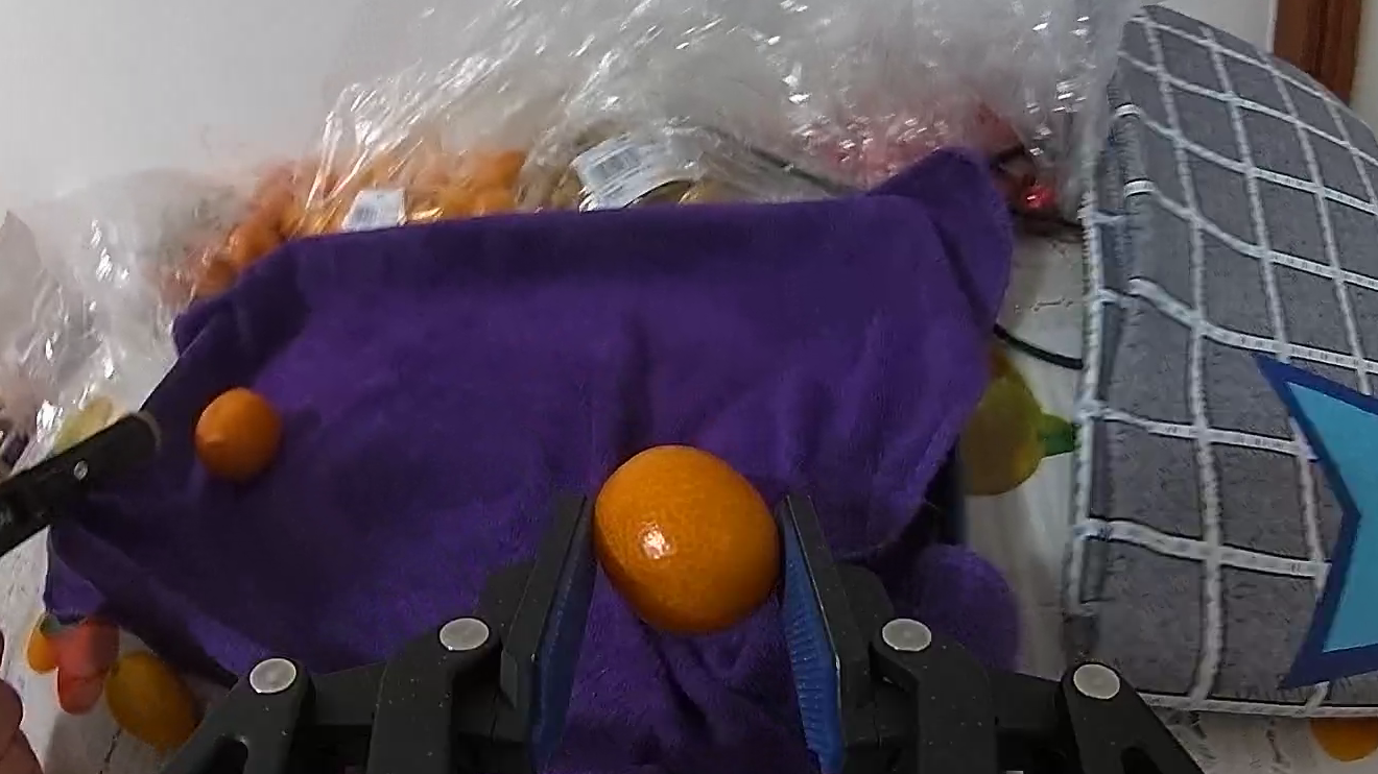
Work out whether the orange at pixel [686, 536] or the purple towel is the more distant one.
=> the purple towel
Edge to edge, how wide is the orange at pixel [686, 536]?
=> approx. 1.1 in
